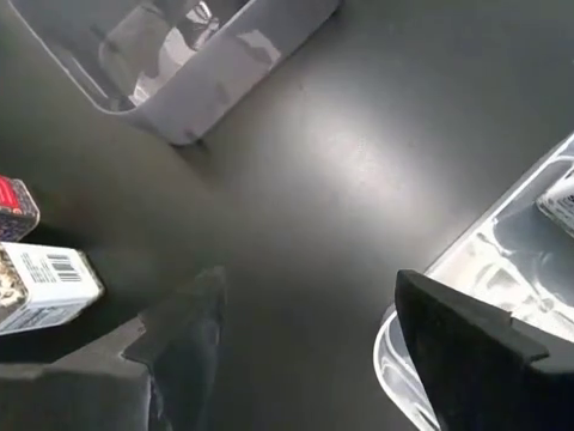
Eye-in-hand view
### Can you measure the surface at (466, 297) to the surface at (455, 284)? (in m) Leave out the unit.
0.191

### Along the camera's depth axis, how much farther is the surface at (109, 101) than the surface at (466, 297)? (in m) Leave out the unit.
0.162

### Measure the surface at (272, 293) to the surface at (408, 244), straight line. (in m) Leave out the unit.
0.103

